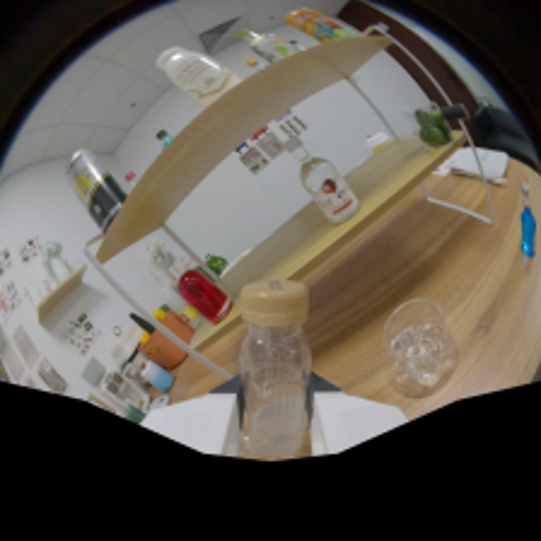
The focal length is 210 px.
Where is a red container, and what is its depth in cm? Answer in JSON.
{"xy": [206, 293], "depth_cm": 23.2}
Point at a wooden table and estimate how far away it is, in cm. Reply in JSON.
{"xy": [399, 283], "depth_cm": 28.9}
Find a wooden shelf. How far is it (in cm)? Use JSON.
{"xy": [259, 114], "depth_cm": 22.2}
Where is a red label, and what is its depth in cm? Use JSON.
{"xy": [329, 194], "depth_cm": 18.5}
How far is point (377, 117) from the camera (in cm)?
153.6
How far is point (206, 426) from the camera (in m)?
0.061
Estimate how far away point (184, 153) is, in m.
0.172
